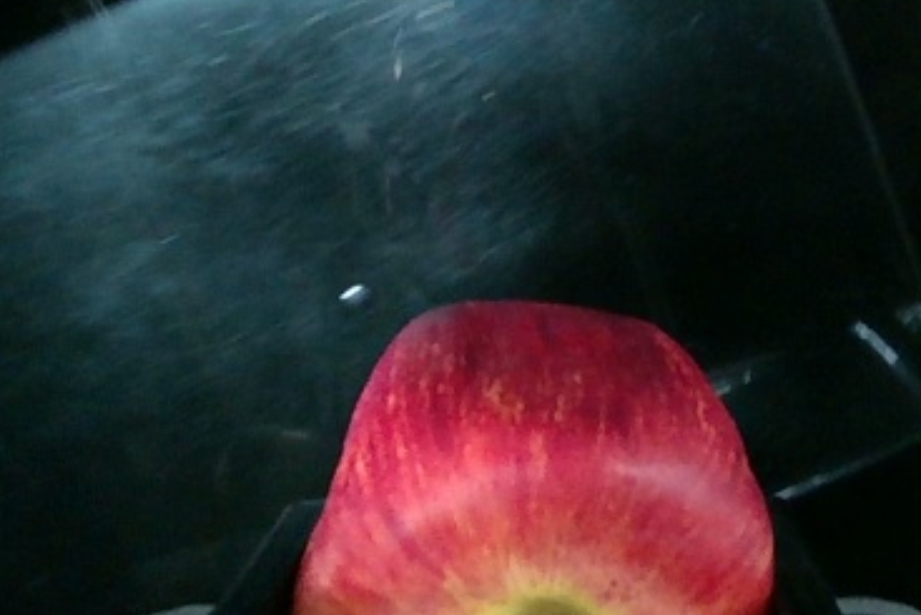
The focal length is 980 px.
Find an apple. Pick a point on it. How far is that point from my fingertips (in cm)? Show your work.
Where the fingertips would meet: at (541, 541), depth ~ 16.4 cm
Apple: at (535, 588), depth ~ 11.5 cm
Ahead = object depth - fingertip depth = 11.5 - 16.4 = -4.9 cm
Right of the fingertips ~ 0.2 cm
Down from the fingertips ~ -1.3 cm
Distance = sqrt(ahead**2 + right**2 + down**2) = sqrt((-4.9)**2 + 0.2**2 + (-1.3)**2) = 5.1 cm
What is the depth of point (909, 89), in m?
0.23
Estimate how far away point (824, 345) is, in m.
0.28
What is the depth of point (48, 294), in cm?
25.6
